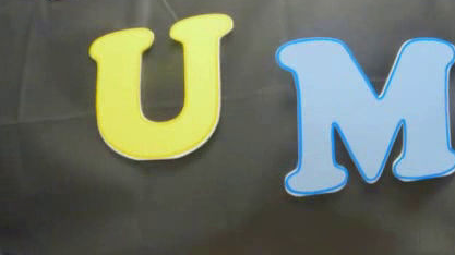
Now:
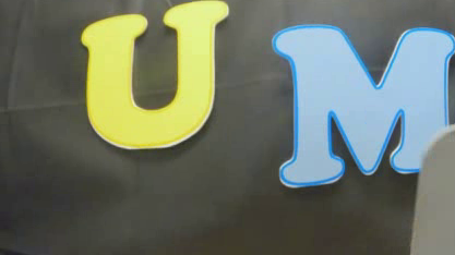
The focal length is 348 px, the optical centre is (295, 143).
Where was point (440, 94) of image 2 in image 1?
[441, 103]
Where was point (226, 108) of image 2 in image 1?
[232, 120]
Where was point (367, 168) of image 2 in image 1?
[370, 176]
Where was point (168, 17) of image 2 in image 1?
[174, 31]
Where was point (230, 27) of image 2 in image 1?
[235, 41]
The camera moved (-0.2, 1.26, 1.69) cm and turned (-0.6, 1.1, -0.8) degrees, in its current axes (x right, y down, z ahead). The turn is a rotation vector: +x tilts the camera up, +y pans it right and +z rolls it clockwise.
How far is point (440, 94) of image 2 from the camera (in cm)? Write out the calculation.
In image 1: (441, 103)
Lens distortion: too large to triangulate
Estimated depth ≈ 53.9 cm
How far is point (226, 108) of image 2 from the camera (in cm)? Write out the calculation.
In image 1: (232, 120)
Lens distortion: too large to triangulate
Estimated depth ≈ 59.6 cm
